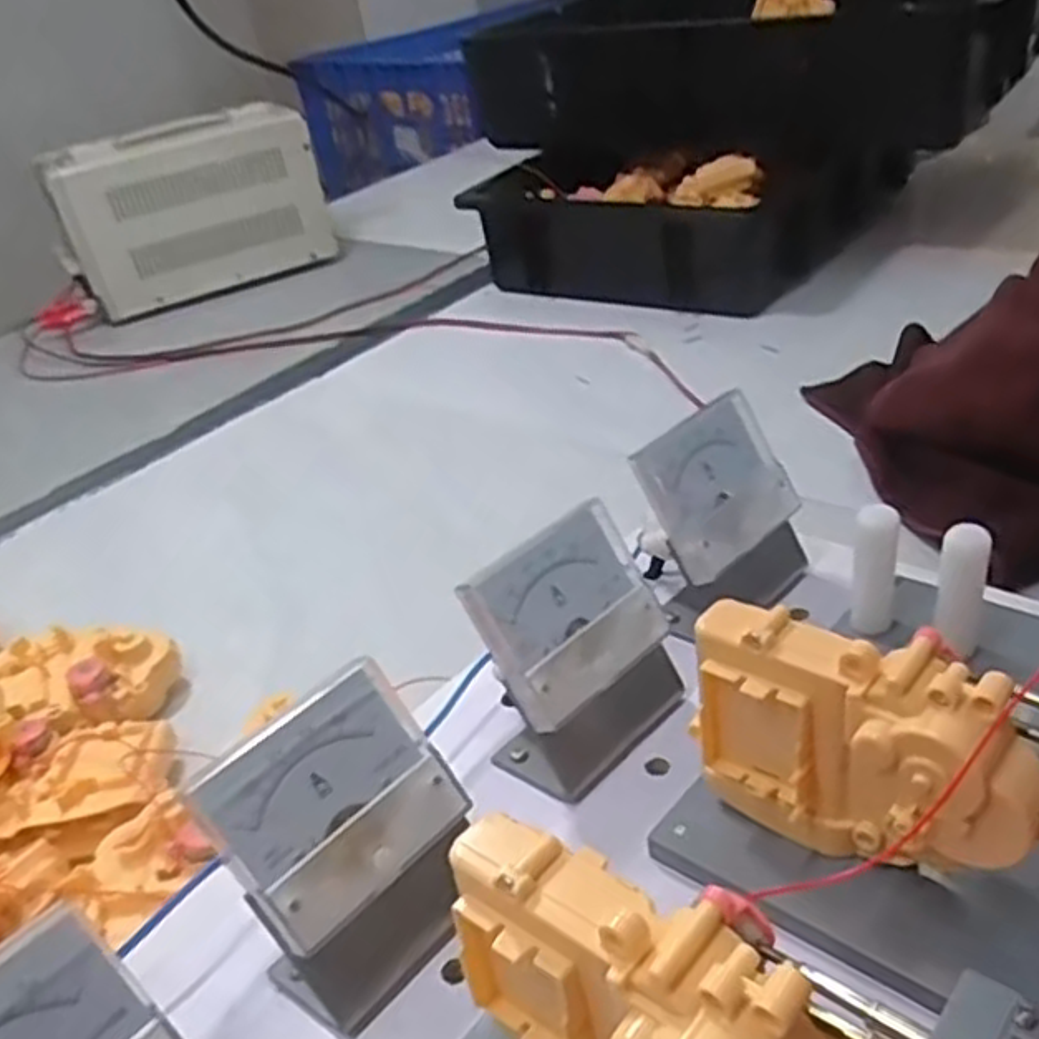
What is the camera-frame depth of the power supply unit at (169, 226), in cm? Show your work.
Edges: (62, 242), (317, 169)
Actual span across the view ≈ 27.8 cm
Span in the image = √((317 − 62)² + (242 − 169)²) = 265 px
Focal length ≈ 990 px
Distance = focal length × actual span / span in the image = 990 × 27.8 / 265 = 103.9 cm
